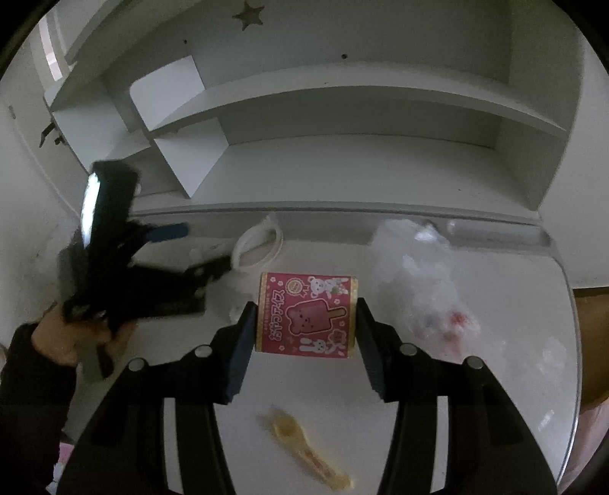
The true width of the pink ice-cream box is 4.6 centimeters.
